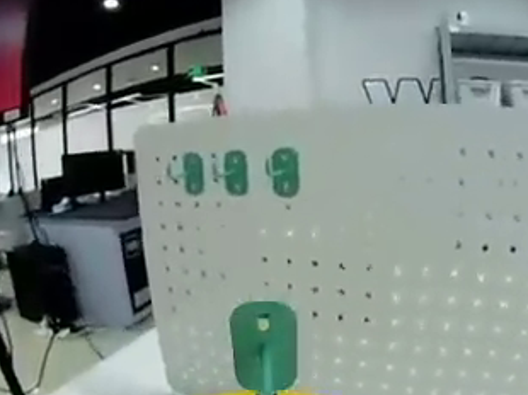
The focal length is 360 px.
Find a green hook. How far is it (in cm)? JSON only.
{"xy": [263, 346], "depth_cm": 13.1}
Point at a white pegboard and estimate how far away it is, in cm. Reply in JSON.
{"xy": [482, 298], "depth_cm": 27.0}
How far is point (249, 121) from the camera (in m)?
0.330
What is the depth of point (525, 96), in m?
1.571
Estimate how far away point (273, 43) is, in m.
2.464
